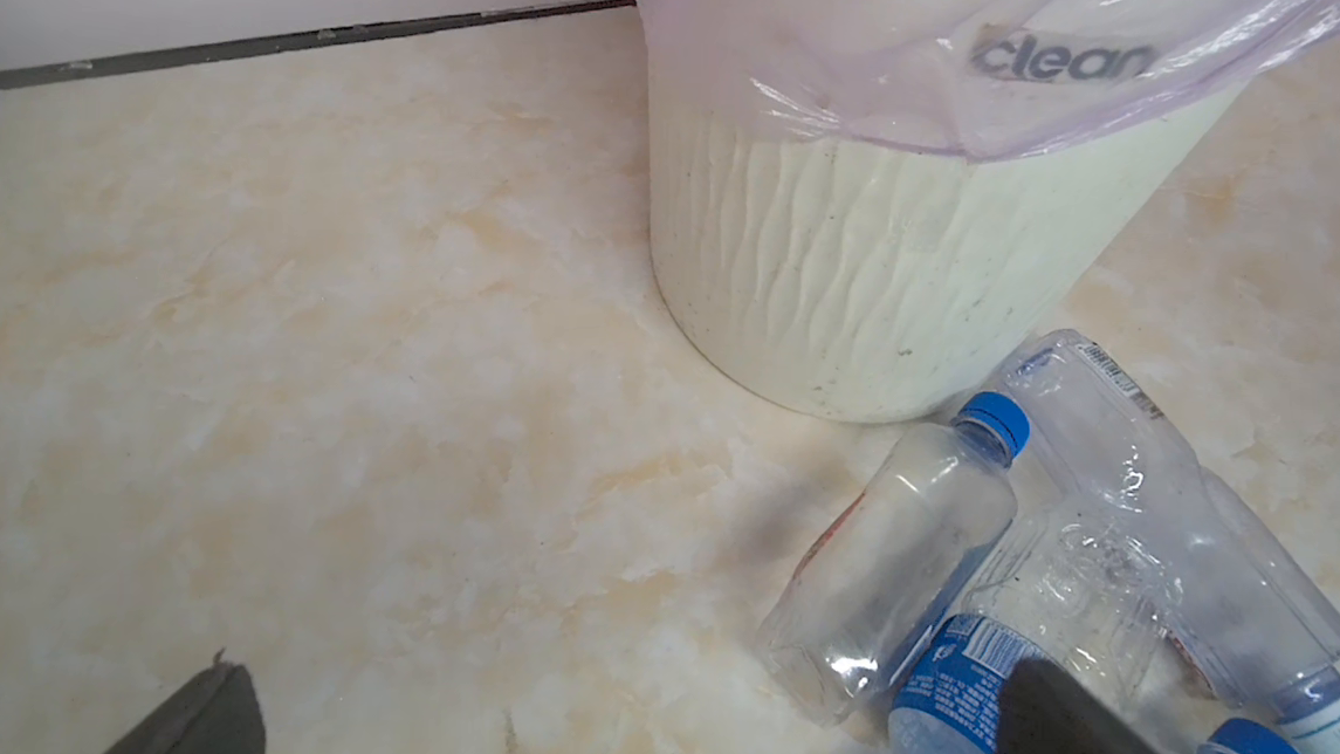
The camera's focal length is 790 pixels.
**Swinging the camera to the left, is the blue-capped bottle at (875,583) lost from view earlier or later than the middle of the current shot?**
Earlier.

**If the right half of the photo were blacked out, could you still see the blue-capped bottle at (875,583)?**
No.

